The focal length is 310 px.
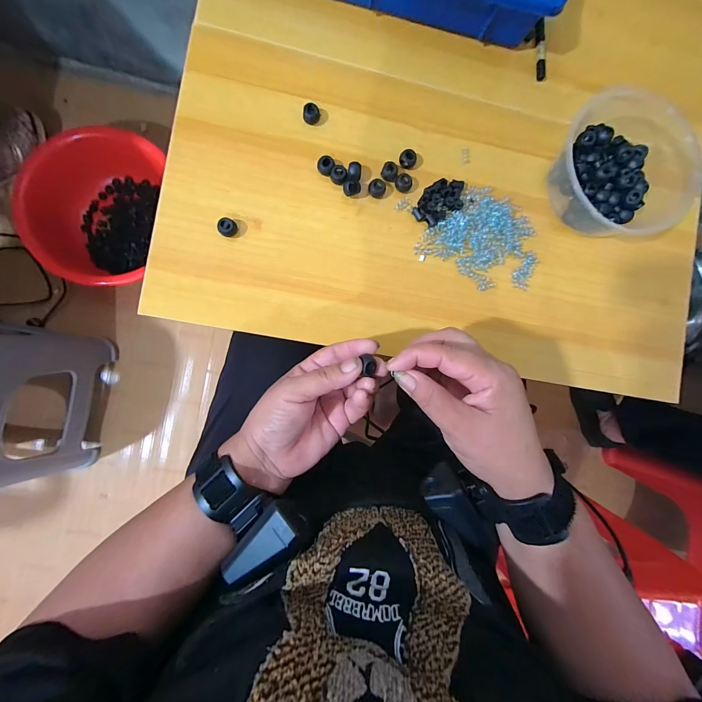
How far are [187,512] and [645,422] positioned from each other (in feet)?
3.162

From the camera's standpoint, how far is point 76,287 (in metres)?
0.759

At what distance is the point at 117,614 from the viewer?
7.99 inches

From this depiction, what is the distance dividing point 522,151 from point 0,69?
1219mm

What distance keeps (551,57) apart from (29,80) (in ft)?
3.876

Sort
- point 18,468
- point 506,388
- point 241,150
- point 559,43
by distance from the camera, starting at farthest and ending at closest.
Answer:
point 18,468
point 559,43
point 241,150
point 506,388

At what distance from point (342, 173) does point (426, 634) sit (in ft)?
1.255

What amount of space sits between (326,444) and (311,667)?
5.24 inches

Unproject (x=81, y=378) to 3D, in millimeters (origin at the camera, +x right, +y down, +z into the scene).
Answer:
(-577, 58, 669)

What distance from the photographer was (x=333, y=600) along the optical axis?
20.6 centimetres

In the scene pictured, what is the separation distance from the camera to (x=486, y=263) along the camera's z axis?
338 millimetres

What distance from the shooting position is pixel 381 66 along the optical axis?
33.5 centimetres

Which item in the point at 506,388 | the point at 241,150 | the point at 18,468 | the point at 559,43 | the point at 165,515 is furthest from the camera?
the point at 18,468

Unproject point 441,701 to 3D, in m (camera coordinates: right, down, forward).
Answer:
(0.043, 0.169, 0.150)

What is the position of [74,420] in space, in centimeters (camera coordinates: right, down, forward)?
(-59.1, 14.9, 67.0)

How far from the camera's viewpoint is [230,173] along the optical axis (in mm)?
314

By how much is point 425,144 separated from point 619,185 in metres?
0.213

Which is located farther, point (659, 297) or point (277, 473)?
point (659, 297)

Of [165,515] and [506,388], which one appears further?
[165,515]

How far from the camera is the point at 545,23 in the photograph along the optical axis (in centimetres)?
34.3

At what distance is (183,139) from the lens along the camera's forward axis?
1.012 ft

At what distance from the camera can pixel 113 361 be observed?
0.784 metres

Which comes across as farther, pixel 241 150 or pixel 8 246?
pixel 8 246
